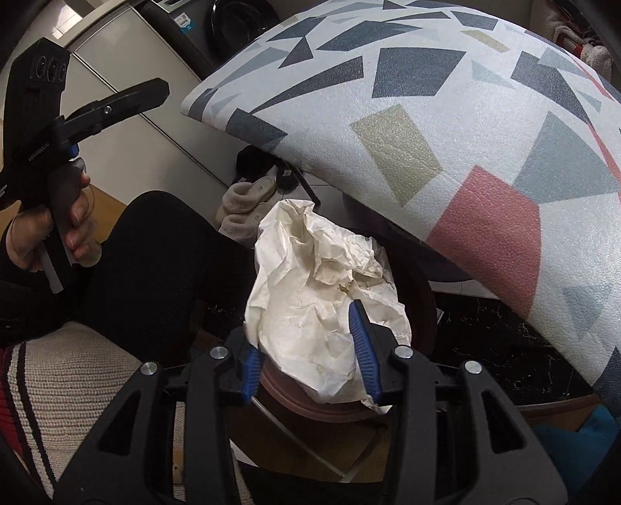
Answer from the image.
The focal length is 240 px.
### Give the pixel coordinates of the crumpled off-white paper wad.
[322, 288]

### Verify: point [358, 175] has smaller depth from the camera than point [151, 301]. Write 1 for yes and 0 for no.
1

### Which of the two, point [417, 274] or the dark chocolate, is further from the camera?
not in the image

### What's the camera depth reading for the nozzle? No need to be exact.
can't see any nozzle

